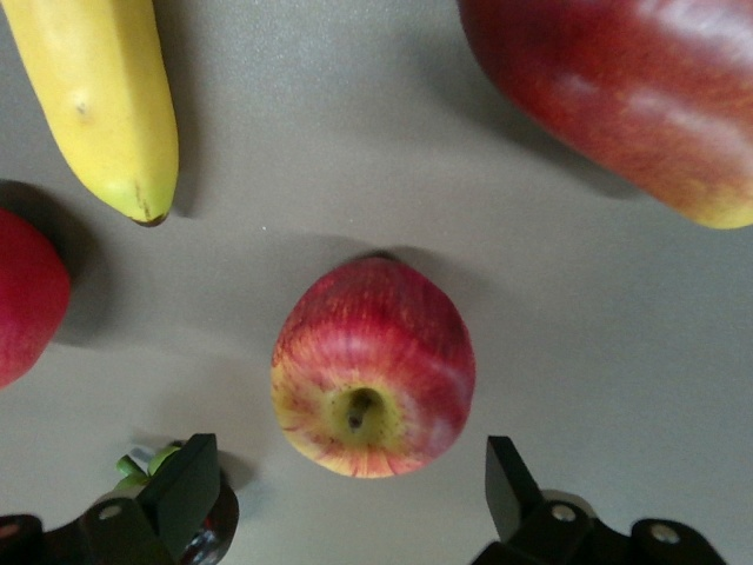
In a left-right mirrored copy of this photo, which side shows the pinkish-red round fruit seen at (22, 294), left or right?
right
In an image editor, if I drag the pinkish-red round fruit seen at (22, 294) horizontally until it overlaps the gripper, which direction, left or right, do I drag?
right
